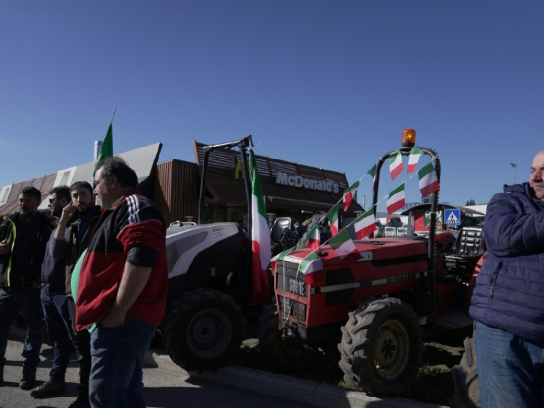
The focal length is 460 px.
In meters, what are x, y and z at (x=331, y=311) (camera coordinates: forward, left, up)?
(4.24, -0.54, -1.00)

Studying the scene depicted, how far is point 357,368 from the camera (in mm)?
3739

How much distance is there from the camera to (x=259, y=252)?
18.0 feet

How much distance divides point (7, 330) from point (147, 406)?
1713mm

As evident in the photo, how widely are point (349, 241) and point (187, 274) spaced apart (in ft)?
6.64

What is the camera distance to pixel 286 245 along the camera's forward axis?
6753 mm

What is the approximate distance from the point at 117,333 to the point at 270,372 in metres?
2.56

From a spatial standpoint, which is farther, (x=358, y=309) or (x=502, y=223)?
(x=358, y=309)

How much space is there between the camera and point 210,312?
15.9 feet

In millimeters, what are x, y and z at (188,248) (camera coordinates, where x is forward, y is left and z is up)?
(5240, 958, -514)

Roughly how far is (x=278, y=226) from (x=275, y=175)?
12.2 meters

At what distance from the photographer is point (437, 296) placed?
4.99 m

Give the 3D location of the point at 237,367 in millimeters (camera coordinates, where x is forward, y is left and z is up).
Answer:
(4805, 360, -1712)

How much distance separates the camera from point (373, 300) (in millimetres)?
4074

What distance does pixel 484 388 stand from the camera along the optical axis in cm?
219

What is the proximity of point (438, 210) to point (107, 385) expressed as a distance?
3671mm

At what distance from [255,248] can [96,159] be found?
15.0 meters

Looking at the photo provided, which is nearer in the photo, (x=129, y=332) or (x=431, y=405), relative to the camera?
(x=129, y=332)

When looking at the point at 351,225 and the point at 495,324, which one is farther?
the point at 351,225

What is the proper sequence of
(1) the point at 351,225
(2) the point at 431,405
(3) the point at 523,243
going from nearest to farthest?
1. (3) the point at 523,243
2. (2) the point at 431,405
3. (1) the point at 351,225

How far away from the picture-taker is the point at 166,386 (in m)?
4.64

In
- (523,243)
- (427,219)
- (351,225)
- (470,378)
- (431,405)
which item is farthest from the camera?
(427,219)

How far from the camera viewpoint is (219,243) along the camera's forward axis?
18.0 ft
